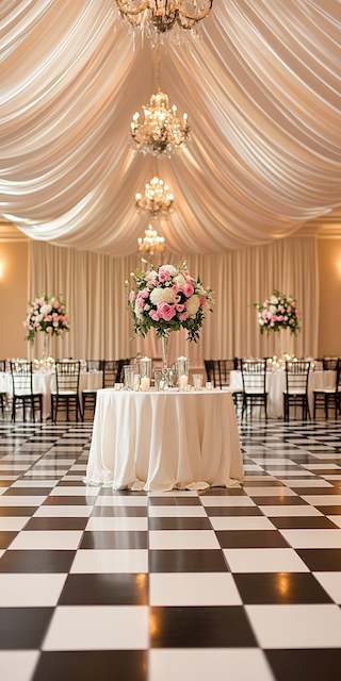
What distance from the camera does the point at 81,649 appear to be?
2.88m

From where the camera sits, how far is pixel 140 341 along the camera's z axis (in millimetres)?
18078

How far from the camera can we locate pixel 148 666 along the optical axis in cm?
273

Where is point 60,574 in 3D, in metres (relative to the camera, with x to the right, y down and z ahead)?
(-0.50, 1.07, 3.86)

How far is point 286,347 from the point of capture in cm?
1733

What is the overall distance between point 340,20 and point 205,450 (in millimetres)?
3099

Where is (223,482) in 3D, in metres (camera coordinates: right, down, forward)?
(0.39, 1.06, 6.34)

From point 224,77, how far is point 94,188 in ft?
12.2

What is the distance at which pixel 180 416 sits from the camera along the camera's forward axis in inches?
241

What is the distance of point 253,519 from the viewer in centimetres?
509

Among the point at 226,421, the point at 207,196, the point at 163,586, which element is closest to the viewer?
the point at 163,586

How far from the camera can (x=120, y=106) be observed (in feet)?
29.6

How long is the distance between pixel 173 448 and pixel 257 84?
3.25 m

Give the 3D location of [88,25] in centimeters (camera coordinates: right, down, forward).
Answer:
(-63, -245, 657)

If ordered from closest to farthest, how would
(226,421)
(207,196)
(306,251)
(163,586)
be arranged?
(163,586) → (226,421) → (207,196) → (306,251)

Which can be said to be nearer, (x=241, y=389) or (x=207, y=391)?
(x=207, y=391)

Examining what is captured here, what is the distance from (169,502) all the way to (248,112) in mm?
4103

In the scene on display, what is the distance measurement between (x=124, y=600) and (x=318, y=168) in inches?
240

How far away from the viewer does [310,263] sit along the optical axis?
57.3 feet

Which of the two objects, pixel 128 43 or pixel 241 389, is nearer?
pixel 128 43

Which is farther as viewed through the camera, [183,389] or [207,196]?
[207,196]

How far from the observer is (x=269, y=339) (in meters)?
17.6

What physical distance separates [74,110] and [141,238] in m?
6.74
